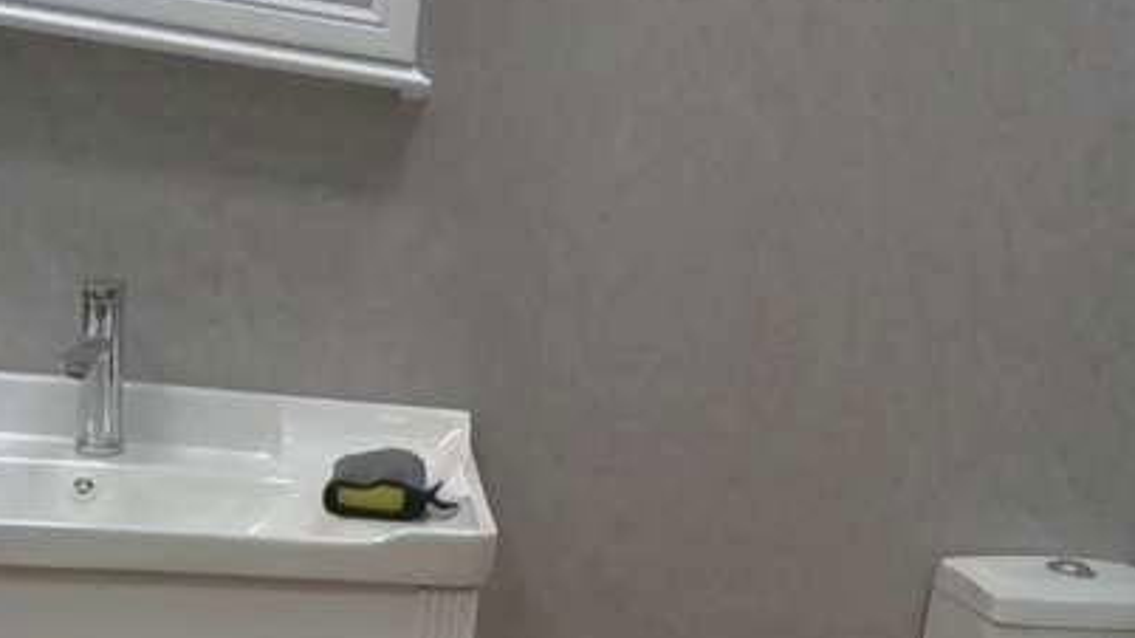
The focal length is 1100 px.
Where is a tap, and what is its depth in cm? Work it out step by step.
Pixel: (94, 359)
Endpoints: (91, 280), (91, 455)
Size in the image = 455 - 280 = 175 px
True size ≈ 19.3 cm
Distance = focal length * true size / size in the image = 1100 * 19.3 / 175 = 121.3 cm
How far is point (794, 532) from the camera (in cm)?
153.5
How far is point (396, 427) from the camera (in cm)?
133.2
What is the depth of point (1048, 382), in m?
1.594
